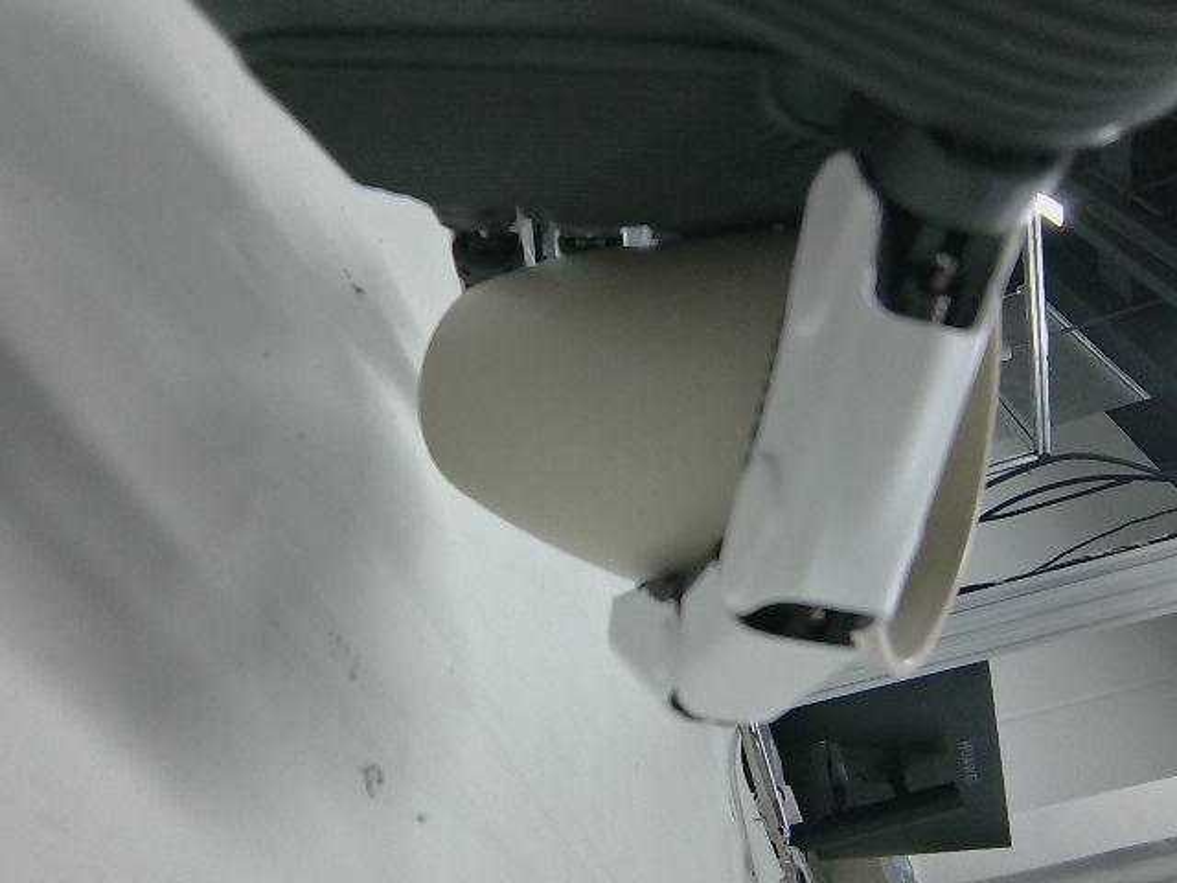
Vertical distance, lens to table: 9 cm.
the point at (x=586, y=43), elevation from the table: 9 cm.
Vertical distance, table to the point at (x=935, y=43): 11 cm.
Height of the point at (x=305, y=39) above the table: 7 cm.
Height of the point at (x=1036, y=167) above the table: 12 cm.
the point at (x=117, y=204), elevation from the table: 0 cm.
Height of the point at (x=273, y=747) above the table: 0 cm.
